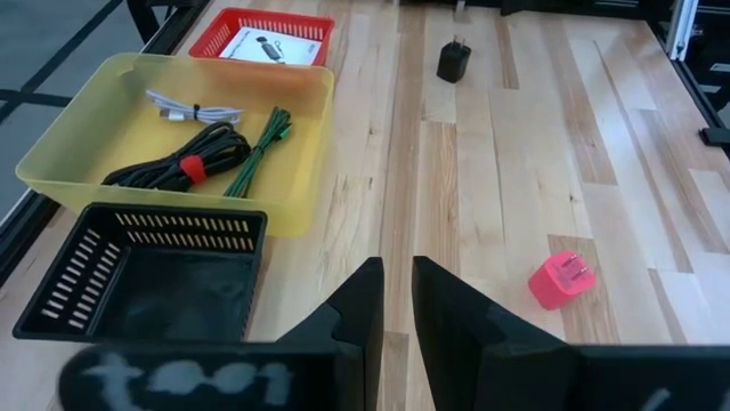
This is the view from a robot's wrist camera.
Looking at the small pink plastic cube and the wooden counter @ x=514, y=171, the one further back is the wooden counter.
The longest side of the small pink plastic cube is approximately 5.1 centimetres.
